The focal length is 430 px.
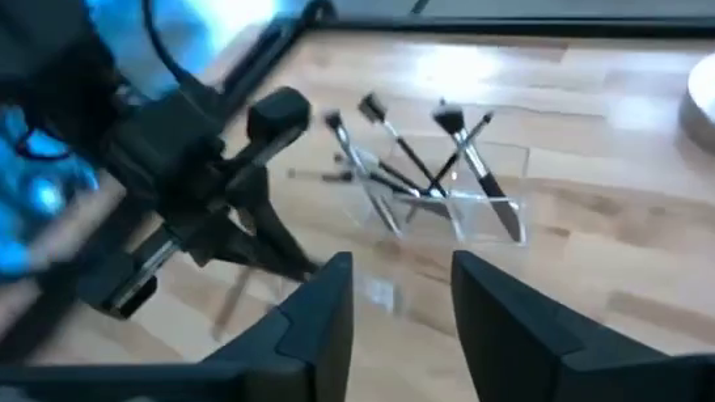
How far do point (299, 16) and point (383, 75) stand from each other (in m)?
0.240

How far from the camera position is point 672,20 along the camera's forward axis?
45.6 centimetres

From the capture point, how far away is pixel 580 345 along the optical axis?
0.061 metres

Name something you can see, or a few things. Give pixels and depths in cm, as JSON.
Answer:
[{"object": "slim dark-handled brushes", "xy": [422, 168], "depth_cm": 46.5}]

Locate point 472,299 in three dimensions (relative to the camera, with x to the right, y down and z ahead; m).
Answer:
(0.025, 0.021, 0.092)

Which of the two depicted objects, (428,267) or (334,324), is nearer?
(334,324)

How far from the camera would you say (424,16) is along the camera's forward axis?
632 mm

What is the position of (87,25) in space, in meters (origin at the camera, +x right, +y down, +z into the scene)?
(-0.139, -0.091, 0.221)

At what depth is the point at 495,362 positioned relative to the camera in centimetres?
8.0

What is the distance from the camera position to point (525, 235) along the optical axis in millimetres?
391

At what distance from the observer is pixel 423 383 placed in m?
0.348

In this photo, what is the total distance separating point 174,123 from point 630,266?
35.7 centimetres

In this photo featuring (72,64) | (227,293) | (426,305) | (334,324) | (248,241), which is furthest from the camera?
(227,293)

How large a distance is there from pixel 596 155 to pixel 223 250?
361 millimetres

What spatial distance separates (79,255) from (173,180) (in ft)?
1.404

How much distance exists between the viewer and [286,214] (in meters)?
0.517

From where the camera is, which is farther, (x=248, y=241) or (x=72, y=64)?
(x=248, y=241)

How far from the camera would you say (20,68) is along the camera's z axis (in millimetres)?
202
